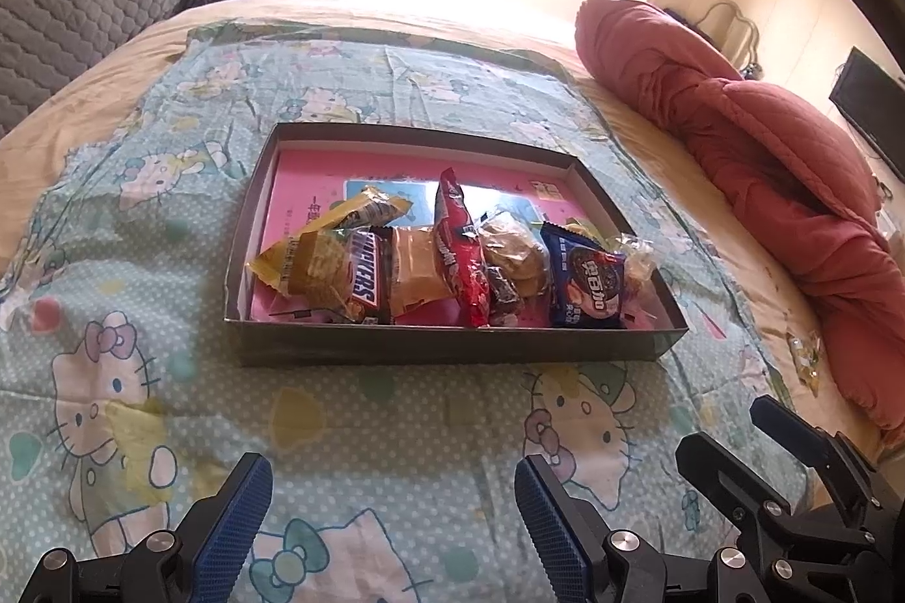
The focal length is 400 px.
Prompt: Before I do anything, I need to know how wide the red packet is. Use centimetres. Answer in a sentence.
Response: A grasp on the red packet requires a jaw opening of about 2.5 centimeters.

Prompt: Check which of the teal cartoon-cat printed quilt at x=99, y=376 and the red packet is farther from the camera. Answer in a sentence.
Response: Looking at the teal cartoon-cat printed quilt and the red packet, the one further back is the red packet.

Prompt: How far away does the shallow dark cardboard box sit from the point where this was shot (centimetres)? Answer in a sentence.
Response: The shallow dark cardboard box is at a depth of 20.9 centimeters.

